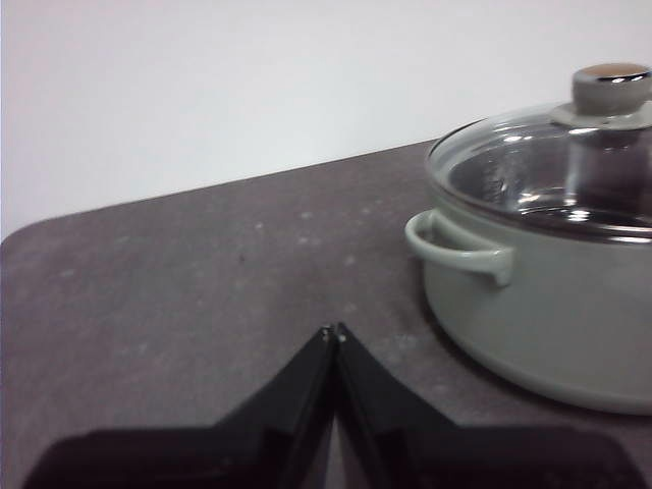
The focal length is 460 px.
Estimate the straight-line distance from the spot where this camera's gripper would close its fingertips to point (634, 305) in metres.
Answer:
0.187

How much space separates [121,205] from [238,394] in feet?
1.735

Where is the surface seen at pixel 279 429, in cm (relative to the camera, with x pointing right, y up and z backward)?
(-0.9, -2.9, -7.4)

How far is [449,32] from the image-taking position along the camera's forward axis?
0.777 metres

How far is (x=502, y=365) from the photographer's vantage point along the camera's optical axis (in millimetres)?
306

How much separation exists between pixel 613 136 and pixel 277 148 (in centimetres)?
59.0

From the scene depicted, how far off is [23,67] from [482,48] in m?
0.717

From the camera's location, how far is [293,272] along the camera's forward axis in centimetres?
50.9

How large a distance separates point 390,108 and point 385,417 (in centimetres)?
79.1

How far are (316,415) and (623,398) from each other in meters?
0.248

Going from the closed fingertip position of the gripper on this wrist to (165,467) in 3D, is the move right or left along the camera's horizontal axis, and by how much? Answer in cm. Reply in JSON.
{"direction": "left", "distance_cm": 1.9}

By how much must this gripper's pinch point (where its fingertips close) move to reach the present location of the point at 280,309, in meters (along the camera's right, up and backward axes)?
(-0.052, -0.036, -0.320)

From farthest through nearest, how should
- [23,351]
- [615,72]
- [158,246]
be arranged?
[158,246]
[23,351]
[615,72]

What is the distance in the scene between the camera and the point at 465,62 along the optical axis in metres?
0.810

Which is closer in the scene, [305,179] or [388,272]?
[388,272]

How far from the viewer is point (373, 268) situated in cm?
49.5

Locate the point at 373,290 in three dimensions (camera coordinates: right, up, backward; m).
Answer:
(0.040, -0.045, -0.459)

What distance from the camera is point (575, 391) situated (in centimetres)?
28.1

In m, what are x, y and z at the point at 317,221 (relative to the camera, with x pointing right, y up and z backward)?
(-0.021, 0.032, -0.614)

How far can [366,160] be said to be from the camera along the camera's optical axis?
0.799 metres

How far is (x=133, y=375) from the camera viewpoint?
15.66 inches

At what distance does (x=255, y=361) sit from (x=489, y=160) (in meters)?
0.262

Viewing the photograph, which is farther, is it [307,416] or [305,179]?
[305,179]

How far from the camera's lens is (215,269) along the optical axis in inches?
21.19

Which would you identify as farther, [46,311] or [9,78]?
[9,78]

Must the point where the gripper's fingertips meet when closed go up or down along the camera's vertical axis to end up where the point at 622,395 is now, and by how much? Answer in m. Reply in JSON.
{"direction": "down", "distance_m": 0.060}

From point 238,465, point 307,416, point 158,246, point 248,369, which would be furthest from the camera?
point 158,246
